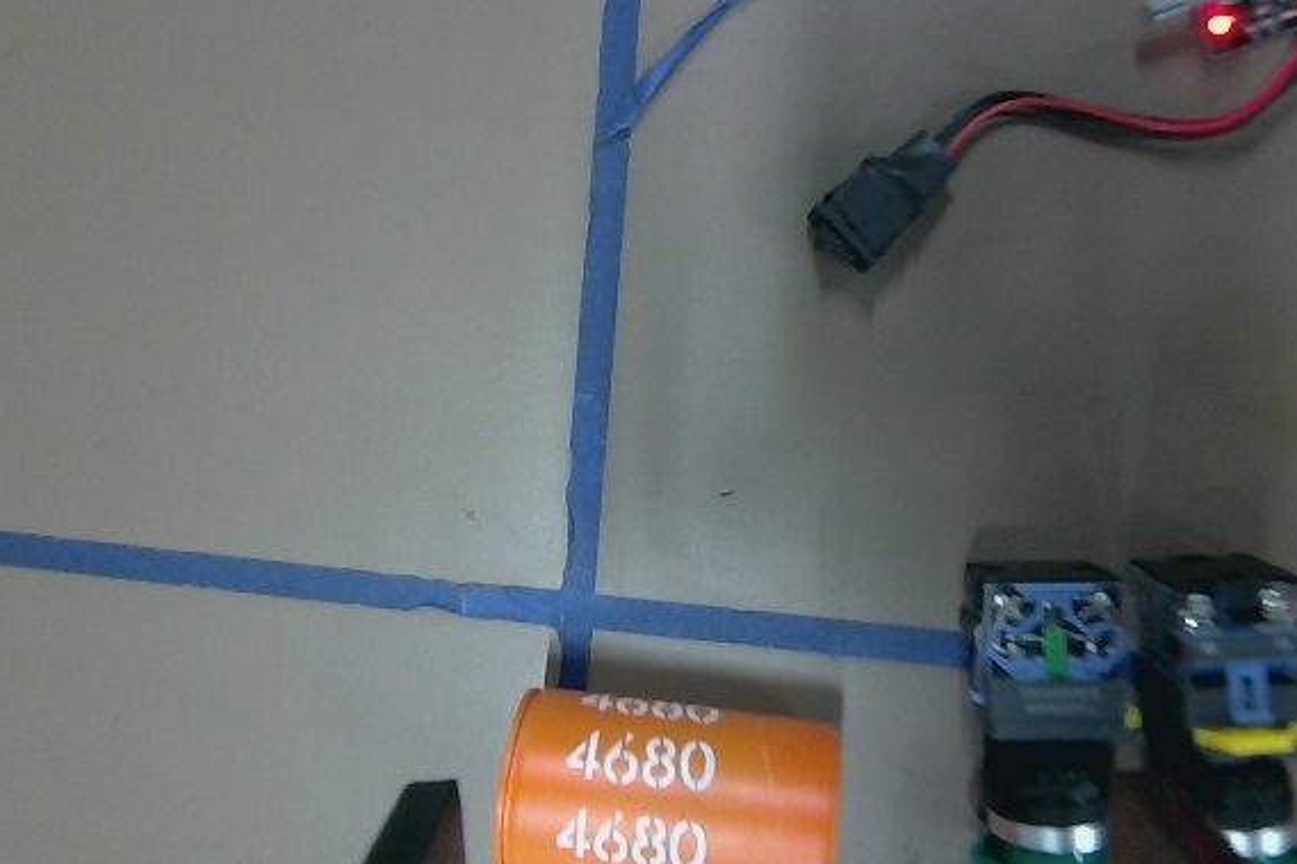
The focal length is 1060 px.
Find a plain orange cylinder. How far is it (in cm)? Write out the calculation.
Location: (696, 805)
Endpoints: (502, 781), (837, 824)
Span in the image = sqrt((837 - 502)^2 + (824 - 781)^2) = 338 px
Actual span: about 7.8 cm
Depth = focal length * actual span / span in the image = 1060 * 7.8 / 338 = 24.5 cm
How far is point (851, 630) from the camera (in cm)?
28.6
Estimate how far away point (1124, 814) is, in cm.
13.9
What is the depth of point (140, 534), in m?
0.299
